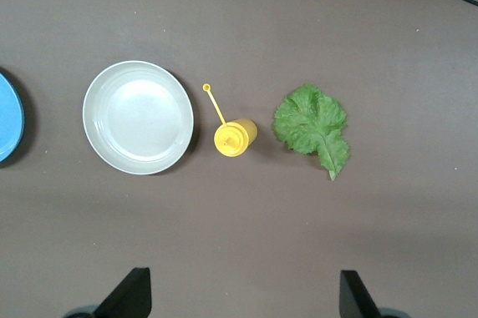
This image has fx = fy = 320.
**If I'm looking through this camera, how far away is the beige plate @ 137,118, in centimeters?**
58.1 cm from the camera.

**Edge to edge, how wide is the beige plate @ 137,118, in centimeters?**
Maybe 19.8 cm.

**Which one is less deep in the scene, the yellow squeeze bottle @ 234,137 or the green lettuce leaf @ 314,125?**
The yellow squeeze bottle.

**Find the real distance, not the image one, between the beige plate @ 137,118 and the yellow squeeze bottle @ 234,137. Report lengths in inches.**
9.7 in

